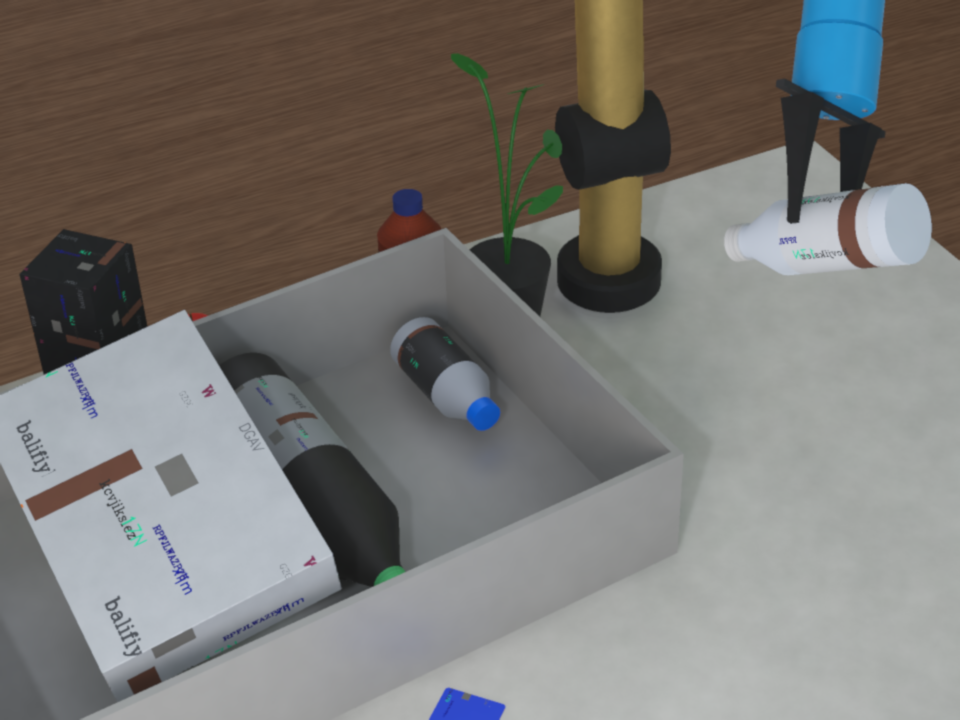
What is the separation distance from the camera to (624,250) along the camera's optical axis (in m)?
1.823

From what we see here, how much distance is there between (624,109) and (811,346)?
313 mm

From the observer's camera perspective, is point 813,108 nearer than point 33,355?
Yes

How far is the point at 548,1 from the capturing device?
428.2cm

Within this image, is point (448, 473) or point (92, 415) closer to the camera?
point (92, 415)

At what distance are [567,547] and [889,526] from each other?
0.318m

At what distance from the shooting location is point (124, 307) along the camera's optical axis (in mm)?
1653

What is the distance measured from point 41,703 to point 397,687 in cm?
29.5

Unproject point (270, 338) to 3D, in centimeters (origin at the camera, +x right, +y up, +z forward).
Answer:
(-20.4, 2.1, 170.8)

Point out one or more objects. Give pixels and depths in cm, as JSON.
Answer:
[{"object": "box", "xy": [159, 505], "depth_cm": 141.6}]

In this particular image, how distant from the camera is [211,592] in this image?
1.365 metres

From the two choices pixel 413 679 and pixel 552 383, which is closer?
pixel 413 679

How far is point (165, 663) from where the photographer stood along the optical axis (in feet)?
4.480

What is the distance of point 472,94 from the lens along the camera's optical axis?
3953 millimetres

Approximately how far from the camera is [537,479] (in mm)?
1645

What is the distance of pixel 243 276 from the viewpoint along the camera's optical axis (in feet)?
11.299

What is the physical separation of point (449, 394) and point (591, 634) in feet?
0.969

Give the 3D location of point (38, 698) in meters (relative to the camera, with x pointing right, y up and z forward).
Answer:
(-0.367, -0.281, 1.457)
